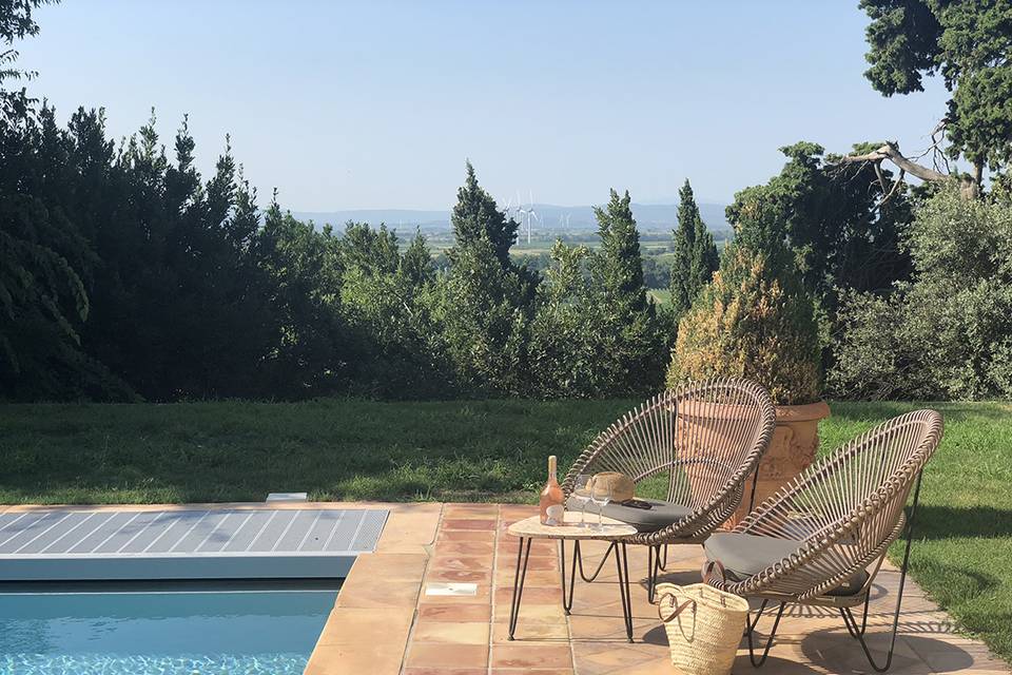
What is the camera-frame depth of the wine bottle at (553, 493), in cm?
401.2
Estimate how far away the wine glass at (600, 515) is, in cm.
434.0
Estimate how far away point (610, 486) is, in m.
4.355
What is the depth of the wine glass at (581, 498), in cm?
443.4
